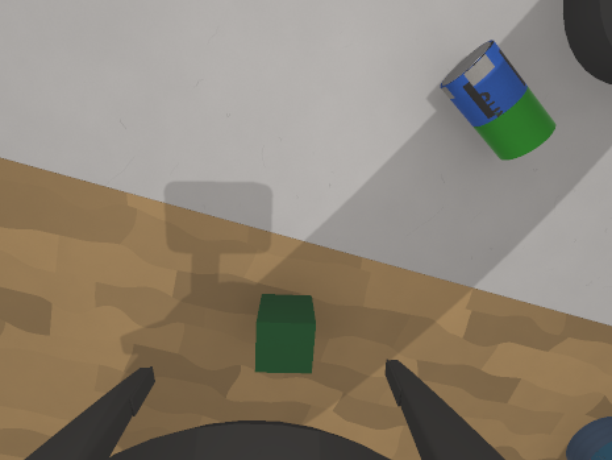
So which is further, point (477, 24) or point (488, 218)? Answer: point (488, 218)
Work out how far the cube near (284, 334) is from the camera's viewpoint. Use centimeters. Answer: about 15.0 cm
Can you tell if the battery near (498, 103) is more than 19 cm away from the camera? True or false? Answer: false
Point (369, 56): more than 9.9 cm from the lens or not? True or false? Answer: true
